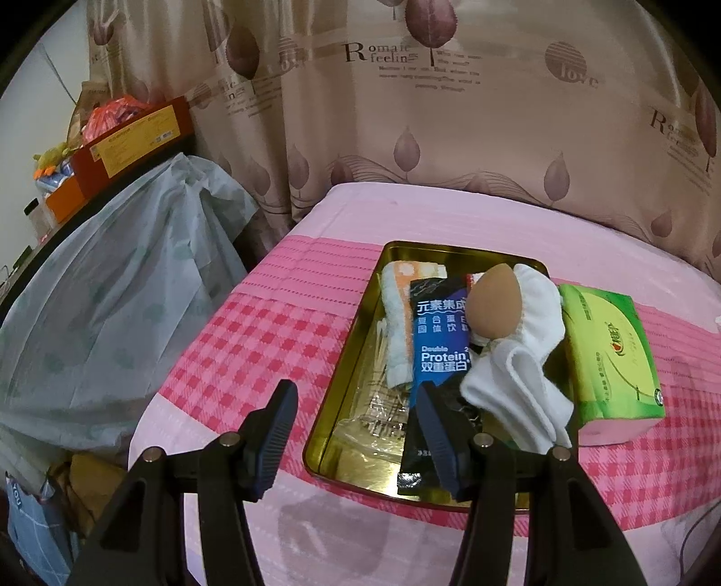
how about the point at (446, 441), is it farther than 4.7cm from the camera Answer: yes
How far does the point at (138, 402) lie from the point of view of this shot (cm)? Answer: 51.2cm
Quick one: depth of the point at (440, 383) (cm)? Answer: 16.1cm
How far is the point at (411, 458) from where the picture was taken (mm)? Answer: 136mm
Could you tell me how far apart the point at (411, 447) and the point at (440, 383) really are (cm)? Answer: 4.4cm
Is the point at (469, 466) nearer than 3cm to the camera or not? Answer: no
